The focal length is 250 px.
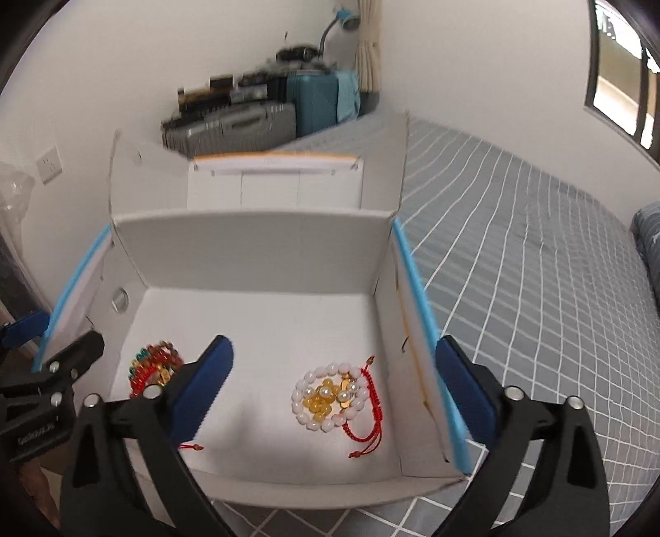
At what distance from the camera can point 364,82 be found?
0.910 m

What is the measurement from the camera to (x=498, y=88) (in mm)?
698

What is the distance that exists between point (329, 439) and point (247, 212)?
228 millimetres

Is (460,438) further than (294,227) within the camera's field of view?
No

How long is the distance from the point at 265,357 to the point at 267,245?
119 mm

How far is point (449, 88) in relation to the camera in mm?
828

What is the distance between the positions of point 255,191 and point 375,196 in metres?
0.229

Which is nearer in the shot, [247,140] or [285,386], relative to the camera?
[285,386]

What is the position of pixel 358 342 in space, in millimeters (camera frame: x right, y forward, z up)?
(23, 272, -81)

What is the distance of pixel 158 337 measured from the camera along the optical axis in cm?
24.7

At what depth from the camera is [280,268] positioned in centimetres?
28.5

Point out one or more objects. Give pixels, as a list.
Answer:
- white bead bracelet (330, 396)
- red woven cord (367, 417)

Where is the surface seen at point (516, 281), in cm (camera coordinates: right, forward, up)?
(31.8, 37.0, -2.1)

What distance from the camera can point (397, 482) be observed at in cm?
16.3

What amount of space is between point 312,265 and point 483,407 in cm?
23.8

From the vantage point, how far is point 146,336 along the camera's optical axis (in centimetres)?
24.5

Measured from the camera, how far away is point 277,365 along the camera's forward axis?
0.246m

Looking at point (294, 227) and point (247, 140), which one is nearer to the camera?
point (294, 227)
